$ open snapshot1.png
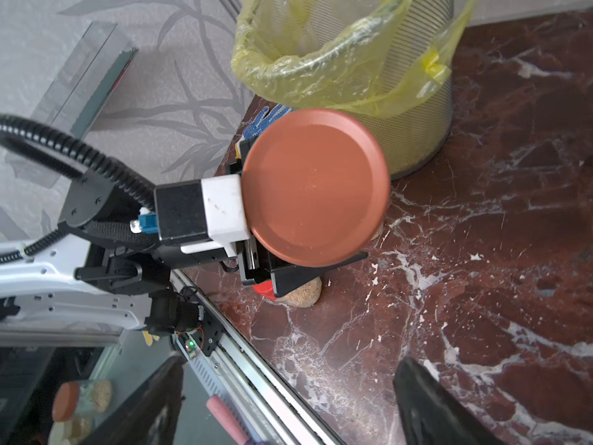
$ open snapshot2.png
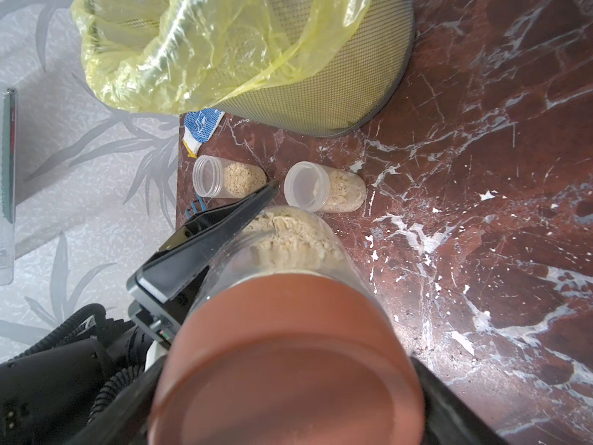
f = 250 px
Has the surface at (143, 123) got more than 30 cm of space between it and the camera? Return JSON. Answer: {"answer": true}
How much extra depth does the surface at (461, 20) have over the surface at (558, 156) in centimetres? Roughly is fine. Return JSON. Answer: {"answer_cm": 4}
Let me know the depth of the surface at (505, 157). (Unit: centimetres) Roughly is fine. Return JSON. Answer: {"answer_cm": 27}
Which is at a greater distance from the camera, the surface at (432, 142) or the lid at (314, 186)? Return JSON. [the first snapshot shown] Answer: {"answer": "surface at (432, 142)"}
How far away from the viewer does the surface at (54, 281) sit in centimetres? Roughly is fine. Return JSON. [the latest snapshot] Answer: {"answer_cm": 59}
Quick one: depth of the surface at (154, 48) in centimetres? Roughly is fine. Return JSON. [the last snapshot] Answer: {"answer_cm": 14}
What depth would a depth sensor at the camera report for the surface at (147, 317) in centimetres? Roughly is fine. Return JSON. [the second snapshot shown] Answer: {"answer_cm": 14}
